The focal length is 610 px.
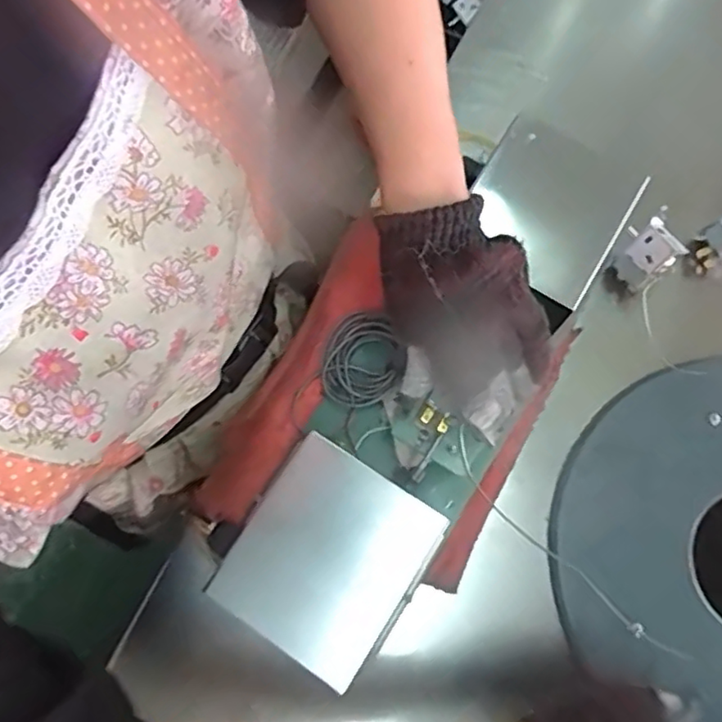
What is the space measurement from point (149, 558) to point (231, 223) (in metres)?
0.40

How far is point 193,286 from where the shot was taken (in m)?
0.30

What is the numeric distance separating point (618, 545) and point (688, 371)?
0.483 ft

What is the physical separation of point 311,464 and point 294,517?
0.06m

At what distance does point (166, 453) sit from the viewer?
0.45m

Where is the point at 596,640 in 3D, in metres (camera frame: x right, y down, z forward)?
(0.175, 0.208, 0.457)

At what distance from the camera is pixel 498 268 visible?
383 mm

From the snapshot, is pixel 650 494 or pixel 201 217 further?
pixel 650 494

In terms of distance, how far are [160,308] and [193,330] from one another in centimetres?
2.6

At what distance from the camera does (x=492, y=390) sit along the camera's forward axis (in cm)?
41.5

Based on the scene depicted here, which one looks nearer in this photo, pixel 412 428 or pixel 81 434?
pixel 81 434

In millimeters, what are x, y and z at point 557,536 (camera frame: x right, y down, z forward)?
(153, 137, 478)

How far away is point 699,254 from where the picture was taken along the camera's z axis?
1.755 ft

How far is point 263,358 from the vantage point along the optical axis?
1.477 ft

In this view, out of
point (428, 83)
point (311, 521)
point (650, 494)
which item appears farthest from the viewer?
point (311, 521)

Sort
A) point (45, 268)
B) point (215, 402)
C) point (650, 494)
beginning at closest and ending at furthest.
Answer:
point (45, 268) → point (215, 402) → point (650, 494)

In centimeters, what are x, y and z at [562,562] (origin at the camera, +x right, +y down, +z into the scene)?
(15.6, 15.6, 47.4)

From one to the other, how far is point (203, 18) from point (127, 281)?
0.377 feet

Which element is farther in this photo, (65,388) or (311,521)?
(311,521)

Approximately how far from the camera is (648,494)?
493mm

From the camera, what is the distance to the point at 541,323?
413 mm

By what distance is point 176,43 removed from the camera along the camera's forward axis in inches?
9.94

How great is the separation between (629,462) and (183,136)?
408 mm
